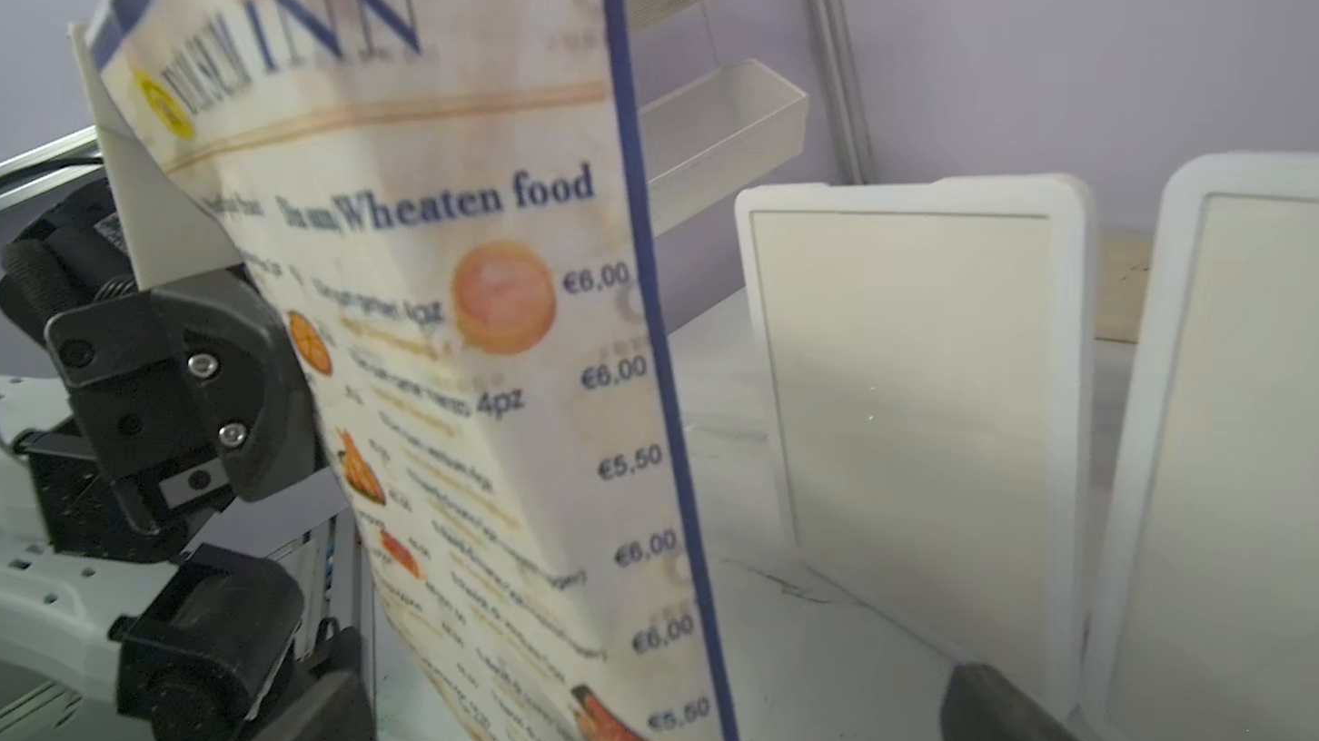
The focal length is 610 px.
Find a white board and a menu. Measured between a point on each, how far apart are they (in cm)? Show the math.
White board: at (917, 291), depth: about 25.2 cm
Menu: at (361, 50), depth: about 6.4 cm
Offset in the image plane: about 14.1 cm
Depth offset = 25.2 - 6.4 = 18.8 cm
Total distance = sqrt(offset in the image plane^2 + depth offset^2) = sqrt(14.1^2 + 18.8^2) = 23.5 cm
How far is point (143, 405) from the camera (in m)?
0.189
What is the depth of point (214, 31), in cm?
7.3
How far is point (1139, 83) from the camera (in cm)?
50.9
